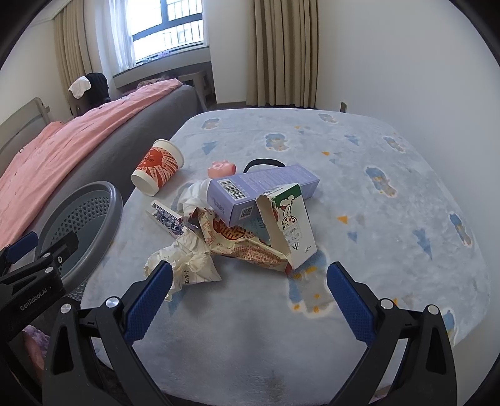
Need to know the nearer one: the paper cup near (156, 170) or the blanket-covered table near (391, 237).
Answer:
blanket-covered table
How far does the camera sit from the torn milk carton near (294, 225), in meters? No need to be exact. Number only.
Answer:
0.18
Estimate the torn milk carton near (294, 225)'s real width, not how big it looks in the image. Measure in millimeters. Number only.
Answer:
44
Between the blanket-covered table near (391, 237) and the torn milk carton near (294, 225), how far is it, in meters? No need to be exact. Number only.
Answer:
0.16
